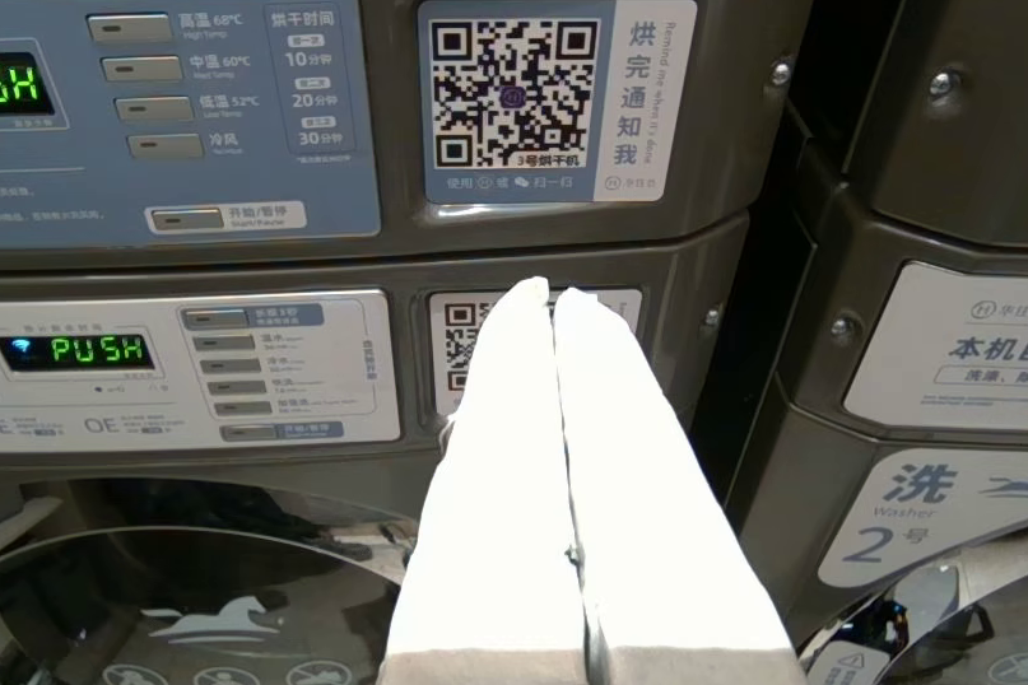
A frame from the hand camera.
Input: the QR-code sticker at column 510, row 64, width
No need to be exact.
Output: 61 millimetres
